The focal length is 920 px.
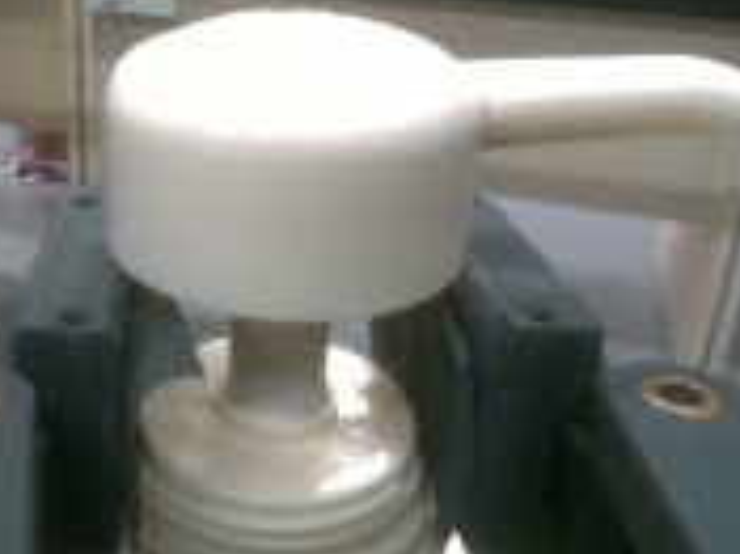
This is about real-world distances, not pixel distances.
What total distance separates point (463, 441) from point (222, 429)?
0.85 inches

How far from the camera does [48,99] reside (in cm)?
169.6

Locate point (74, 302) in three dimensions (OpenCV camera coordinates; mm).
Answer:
(-26, 2, 77)

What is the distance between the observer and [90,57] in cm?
164.5

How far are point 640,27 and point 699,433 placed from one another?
1506mm

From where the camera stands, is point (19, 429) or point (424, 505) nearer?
point (19, 429)

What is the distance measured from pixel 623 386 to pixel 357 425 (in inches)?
0.97

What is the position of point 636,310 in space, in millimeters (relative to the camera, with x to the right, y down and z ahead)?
(535, 63, 2063)

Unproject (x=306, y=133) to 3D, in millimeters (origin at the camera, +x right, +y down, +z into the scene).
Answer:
(-5, -11, 71)

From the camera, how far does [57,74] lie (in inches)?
65.64

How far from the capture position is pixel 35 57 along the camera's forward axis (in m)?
1.659

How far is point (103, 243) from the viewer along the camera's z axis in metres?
0.090

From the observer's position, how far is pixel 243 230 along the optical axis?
0.239 ft

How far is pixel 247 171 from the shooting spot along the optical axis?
71mm

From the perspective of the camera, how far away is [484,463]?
8.3 cm

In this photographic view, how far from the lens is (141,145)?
0.243 ft

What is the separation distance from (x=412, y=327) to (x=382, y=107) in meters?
0.027

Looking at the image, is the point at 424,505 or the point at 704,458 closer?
the point at 704,458

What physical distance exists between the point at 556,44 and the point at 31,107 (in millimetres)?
971

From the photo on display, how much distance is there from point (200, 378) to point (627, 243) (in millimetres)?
2331

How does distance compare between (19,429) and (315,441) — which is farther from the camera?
(315,441)
